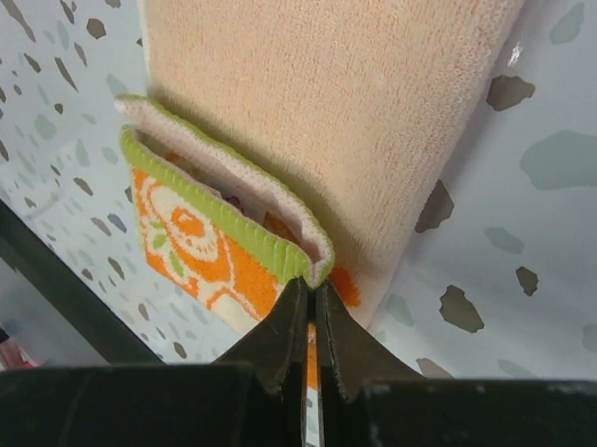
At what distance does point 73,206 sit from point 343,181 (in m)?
0.244

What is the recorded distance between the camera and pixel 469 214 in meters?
0.131

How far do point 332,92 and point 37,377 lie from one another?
0.115m

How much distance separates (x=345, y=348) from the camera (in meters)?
0.087

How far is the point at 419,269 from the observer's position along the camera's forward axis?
153mm

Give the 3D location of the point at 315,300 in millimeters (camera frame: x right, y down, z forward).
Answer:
(5, 22, 127)

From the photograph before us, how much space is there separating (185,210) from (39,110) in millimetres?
150

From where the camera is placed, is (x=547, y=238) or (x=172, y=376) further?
(x=547, y=238)

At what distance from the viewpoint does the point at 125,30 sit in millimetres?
185

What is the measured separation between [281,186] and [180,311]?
17.9 centimetres

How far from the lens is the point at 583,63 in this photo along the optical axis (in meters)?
0.095

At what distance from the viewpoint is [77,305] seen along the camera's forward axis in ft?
1.443

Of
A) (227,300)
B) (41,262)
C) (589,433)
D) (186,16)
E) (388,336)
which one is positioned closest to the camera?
(589,433)

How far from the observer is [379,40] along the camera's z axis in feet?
0.382

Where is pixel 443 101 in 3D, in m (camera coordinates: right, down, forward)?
(0.037, -0.032, 0.115)

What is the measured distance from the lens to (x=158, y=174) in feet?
0.607

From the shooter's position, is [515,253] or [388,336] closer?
[515,253]

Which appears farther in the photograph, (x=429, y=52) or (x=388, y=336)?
(x=388, y=336)

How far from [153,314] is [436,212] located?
0.847 ft

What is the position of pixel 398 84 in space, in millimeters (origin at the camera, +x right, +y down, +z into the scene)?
(27, -37, 119)

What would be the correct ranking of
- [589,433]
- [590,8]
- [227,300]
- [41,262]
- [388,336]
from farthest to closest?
1. [41,262]
2. [227,300]
3. [388,336]
4. [590,8]
5. [589,433]

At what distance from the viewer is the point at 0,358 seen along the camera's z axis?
2.820 ft
